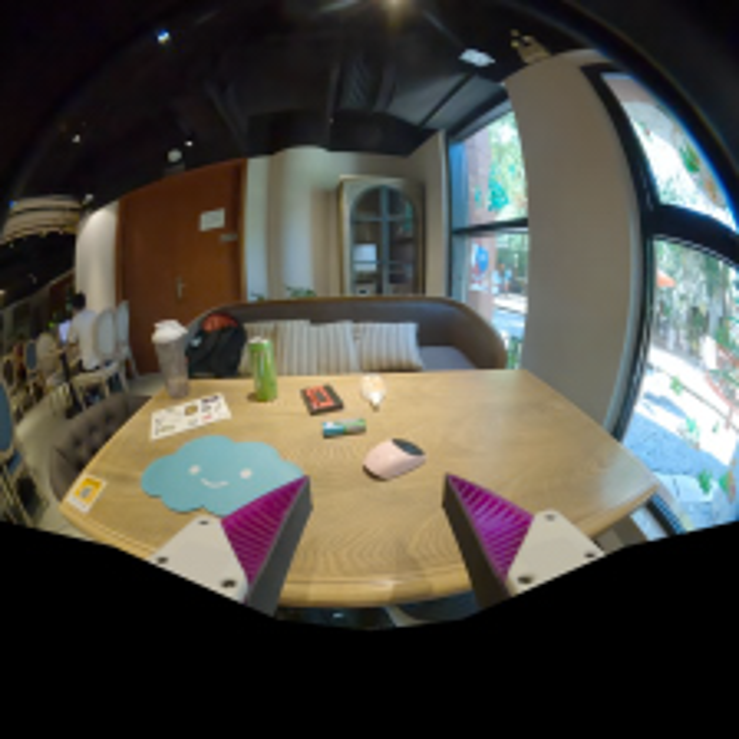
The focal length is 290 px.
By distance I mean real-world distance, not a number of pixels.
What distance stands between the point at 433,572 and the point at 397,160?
379.4 cm

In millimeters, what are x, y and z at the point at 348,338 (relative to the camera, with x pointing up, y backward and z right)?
(166, -1558, -119)

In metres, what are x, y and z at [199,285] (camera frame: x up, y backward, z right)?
(0.956, -2.794, -1.954)

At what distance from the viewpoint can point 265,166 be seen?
250.2 cm

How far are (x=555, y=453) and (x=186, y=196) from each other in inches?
152.94

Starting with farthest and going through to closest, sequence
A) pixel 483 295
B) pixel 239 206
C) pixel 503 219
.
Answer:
pixel 239 206 → pixel 483 295 → pixel 503 219

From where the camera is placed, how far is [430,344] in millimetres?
1710

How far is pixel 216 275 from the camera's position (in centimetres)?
282.0

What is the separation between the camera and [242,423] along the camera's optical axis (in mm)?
582

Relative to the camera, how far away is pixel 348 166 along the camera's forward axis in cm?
272.5

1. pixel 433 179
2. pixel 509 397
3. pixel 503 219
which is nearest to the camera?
pixel 509 397

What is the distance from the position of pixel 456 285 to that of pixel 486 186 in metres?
0.96

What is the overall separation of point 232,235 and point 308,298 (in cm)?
184.1

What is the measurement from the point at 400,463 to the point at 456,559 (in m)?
0.19

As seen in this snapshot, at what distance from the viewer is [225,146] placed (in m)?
2.05

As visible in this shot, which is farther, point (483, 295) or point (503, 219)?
point (483, 295)

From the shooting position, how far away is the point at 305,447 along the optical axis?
513 millimetres

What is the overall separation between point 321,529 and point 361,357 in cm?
114.5

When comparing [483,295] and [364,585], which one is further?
[483,295]

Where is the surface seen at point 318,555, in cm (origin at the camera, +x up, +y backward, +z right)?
(-22.7, -29.3, -6.3)

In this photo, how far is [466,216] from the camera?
7.220 ft

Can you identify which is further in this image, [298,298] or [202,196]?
[202,196]

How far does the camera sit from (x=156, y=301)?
267.3cm
